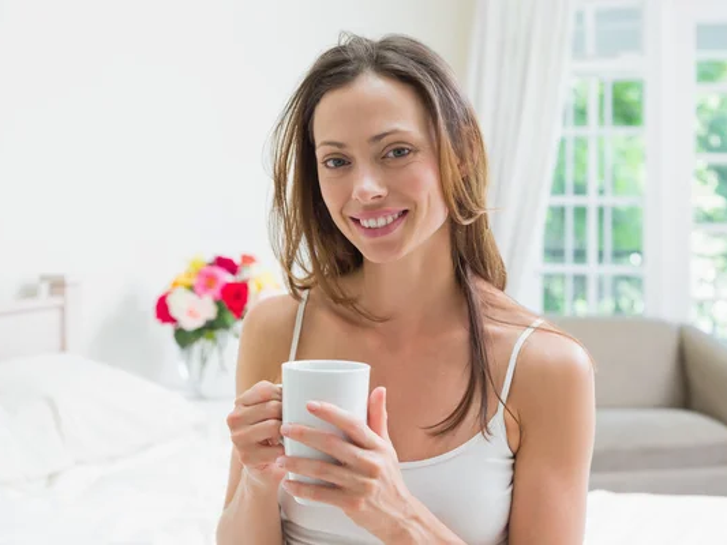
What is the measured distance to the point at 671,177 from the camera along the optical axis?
4456 mm

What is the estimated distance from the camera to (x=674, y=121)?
4.46 meters

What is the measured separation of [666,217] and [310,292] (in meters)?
3.40

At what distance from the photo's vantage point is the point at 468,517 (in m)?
1.16

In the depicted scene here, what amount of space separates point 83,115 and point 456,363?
205 centimetres

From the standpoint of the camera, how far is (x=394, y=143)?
1.15 meters

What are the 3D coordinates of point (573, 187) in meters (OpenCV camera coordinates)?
(1.00, -0.41, 4.66)

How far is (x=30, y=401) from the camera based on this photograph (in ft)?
7.47

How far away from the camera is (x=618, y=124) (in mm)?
4578

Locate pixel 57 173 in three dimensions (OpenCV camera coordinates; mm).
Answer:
(-897, -290, 2873)

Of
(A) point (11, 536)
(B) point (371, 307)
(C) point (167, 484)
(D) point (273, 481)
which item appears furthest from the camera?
(C) point (167, 484)

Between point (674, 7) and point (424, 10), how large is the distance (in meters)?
1.14

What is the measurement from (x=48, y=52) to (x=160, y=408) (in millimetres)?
1094

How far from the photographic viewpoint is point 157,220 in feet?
10.9

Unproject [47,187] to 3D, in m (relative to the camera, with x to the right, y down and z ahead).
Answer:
(-0.92, -0.25, 2.83)

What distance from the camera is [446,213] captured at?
1.22m

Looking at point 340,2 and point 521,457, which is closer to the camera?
point 521,457

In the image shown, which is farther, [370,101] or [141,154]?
[141,154]

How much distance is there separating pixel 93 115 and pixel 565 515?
7.47ft

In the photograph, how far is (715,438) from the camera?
139 inches

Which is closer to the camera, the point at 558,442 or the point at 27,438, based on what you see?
the point at 558,442

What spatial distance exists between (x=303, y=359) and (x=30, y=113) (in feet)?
5.86

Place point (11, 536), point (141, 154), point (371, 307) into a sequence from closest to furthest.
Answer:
point (371, 307) → point (11, 536) → point (141, 154)
